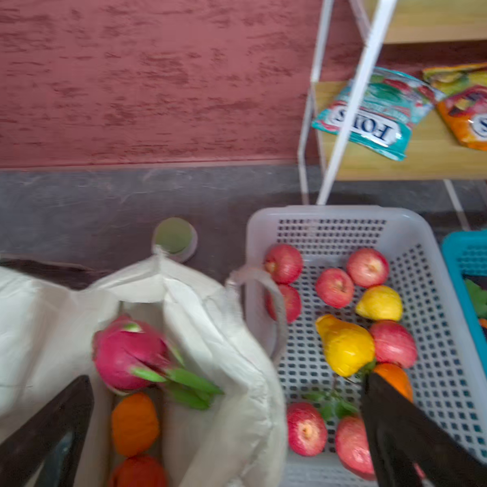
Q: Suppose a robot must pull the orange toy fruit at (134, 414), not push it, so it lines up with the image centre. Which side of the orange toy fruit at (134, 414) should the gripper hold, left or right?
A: right
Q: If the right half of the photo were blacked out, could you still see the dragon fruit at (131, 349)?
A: yes
